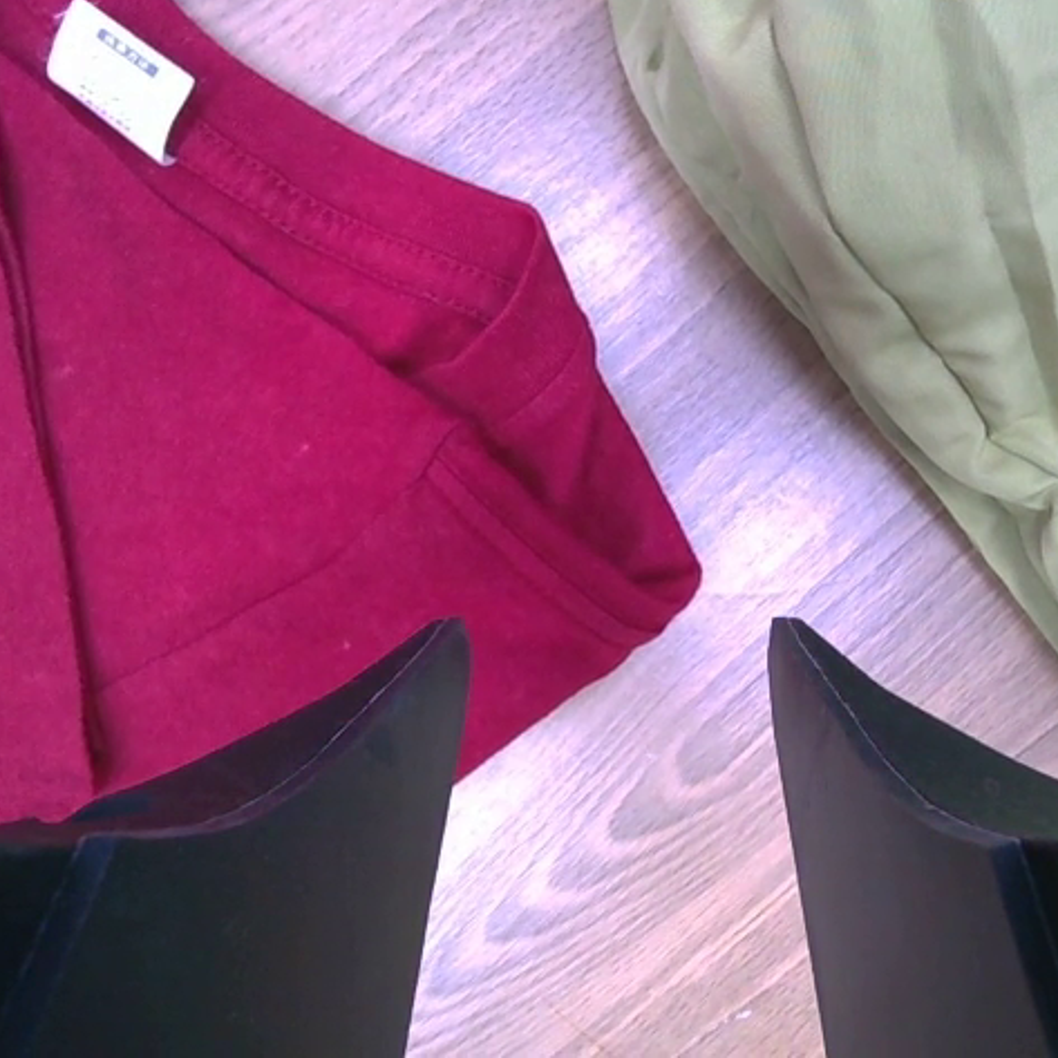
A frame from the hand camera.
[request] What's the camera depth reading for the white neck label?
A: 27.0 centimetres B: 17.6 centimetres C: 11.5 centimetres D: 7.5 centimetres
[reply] B
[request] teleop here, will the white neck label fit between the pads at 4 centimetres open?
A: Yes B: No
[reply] A
